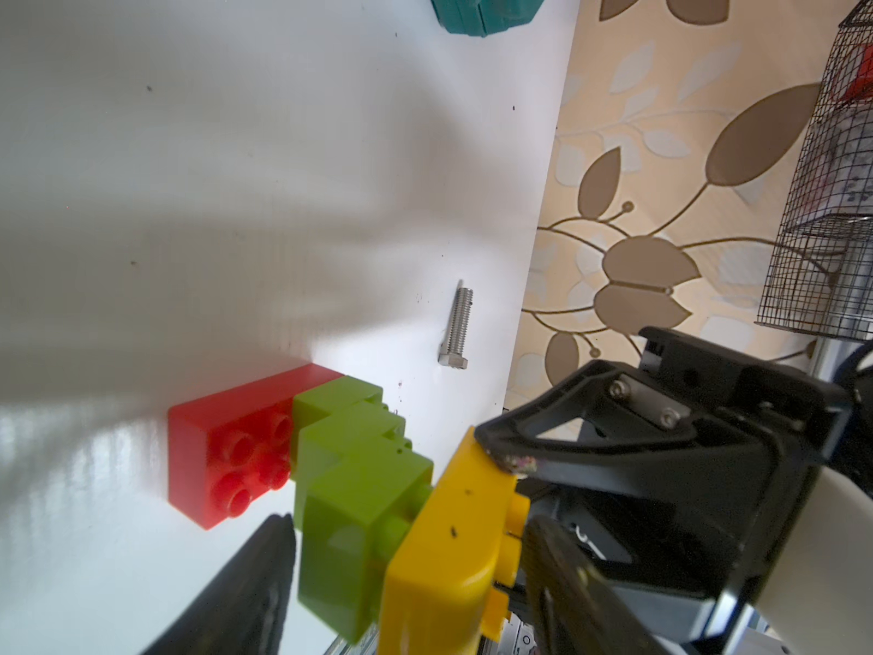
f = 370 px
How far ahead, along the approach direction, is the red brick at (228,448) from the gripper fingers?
Approx. 0.016 m

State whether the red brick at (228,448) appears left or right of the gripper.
Left

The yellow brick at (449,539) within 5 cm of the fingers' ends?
Yes

